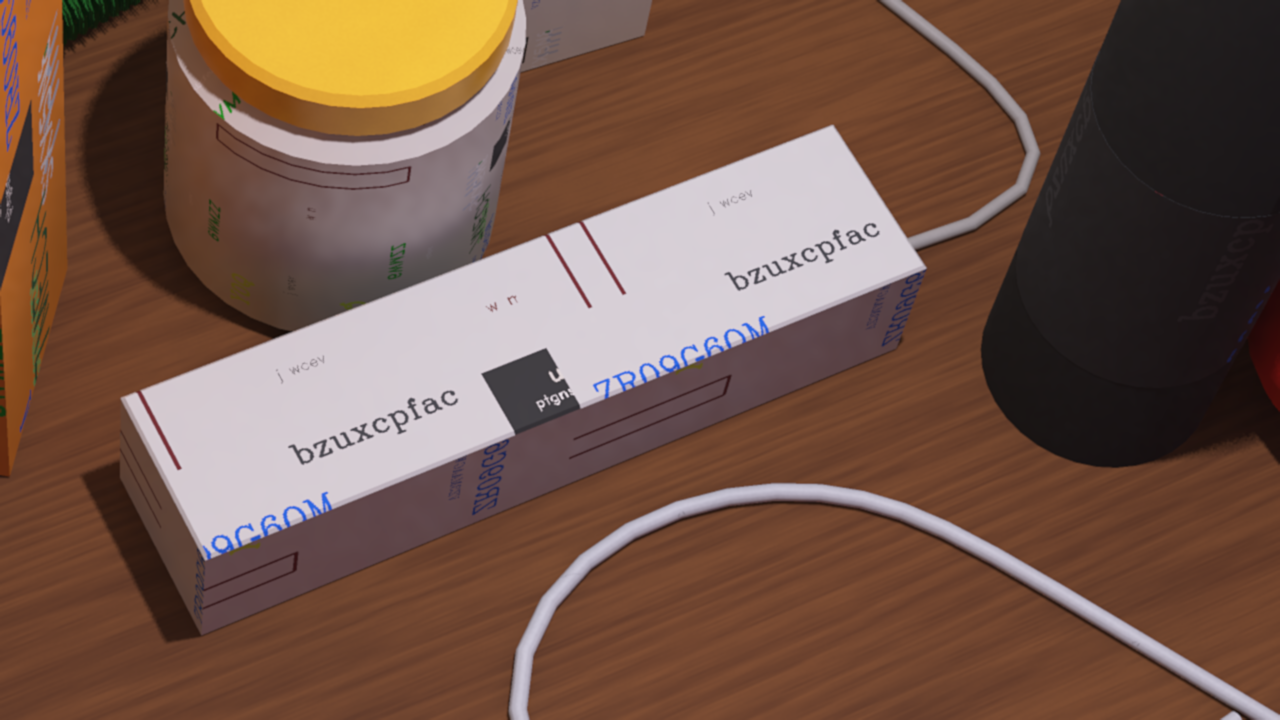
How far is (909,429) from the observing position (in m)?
0.854

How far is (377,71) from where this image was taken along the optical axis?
0.764 m

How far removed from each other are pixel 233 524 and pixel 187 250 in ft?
0.311

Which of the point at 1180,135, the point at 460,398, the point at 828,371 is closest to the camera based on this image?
the point at 1180,135

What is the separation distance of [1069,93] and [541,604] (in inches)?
8.46

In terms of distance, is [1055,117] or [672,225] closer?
[672,225]

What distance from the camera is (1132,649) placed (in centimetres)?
83.0

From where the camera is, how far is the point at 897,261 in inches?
32.72

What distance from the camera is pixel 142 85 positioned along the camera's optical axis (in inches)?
34.49

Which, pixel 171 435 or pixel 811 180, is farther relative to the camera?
pixel 811 180

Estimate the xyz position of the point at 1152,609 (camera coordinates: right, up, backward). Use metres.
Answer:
(0.125, -0.061, -0.837)

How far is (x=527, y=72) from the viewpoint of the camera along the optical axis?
0.894 meters

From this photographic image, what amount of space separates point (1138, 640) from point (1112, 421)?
0.176 ft

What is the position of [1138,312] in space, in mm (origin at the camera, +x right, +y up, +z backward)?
(116, 11, -795)

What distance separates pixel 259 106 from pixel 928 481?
0.195 meters

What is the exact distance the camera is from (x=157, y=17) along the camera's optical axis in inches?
34.94

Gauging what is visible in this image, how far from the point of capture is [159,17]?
0.888m
